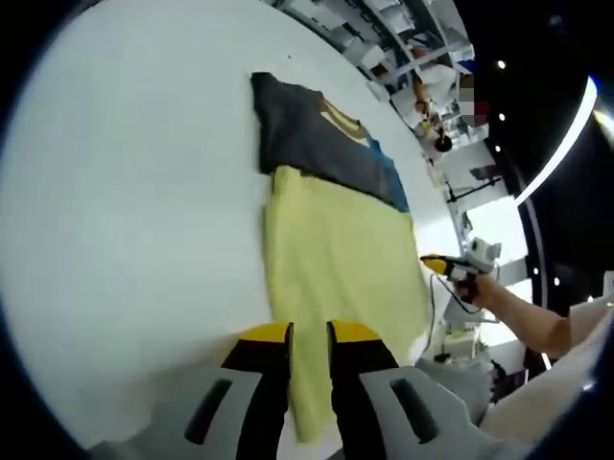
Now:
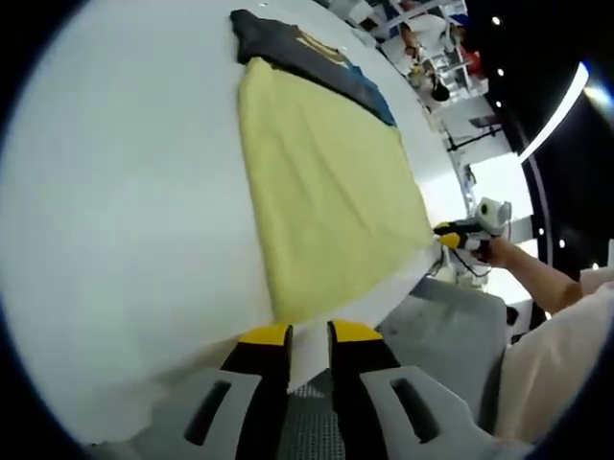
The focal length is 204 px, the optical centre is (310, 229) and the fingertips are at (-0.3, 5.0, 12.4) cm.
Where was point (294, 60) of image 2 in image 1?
[321, 162]
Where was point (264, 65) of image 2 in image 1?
[293, 179]
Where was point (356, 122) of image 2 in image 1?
[375, 222]
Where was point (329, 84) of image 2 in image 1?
[354, 186]
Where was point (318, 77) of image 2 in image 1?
[344, 180]
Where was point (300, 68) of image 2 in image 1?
[329, 175]
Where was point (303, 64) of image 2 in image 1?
[331, 167]
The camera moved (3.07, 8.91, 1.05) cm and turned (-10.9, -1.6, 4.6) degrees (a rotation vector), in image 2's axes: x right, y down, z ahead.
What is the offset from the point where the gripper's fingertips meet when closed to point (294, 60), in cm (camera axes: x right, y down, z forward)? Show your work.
In image 1: (321, 162)
Lens distortion: too large to triangulate
Depth by eye ~ 18.4 cm
Right of the camera ~ -2.1 cm
Down from the camera ~ -20.5 cm
From the fingertips = (right, down, depth) - fingertips = (-2.1, -20.5, 18.4) - (-0.3, 5.0, 12.4) = (-1.8, -25.5, 6.0) cm
Between the fingers? no
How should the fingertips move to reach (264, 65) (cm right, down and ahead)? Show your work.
In image 1: (293, 179)
Lens distortion: too large to triangulate
Depth by eye ~ 15.7 cm
Right of the camera ~ -4.9 cm
Down from the camera ~ -17.1 cm
From the fingertips = (right, down, depth) - fingertips = (-4.9, -17.1, 15.7) - (-0.3, 5.0, 12.4) = (-4.6, -22.1, 3.3) cm
Between the fingers? no
